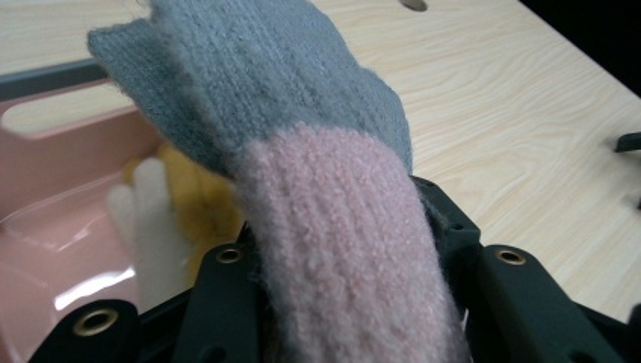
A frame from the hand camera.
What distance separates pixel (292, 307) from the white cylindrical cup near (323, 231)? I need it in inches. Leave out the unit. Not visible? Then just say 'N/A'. N/A
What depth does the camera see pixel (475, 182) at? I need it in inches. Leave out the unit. 12.4
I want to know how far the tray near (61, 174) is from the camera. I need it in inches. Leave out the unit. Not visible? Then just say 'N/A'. 7.9
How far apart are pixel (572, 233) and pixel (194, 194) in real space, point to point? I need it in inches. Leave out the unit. 13.4
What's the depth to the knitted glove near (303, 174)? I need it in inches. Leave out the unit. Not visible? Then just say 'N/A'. 2.8
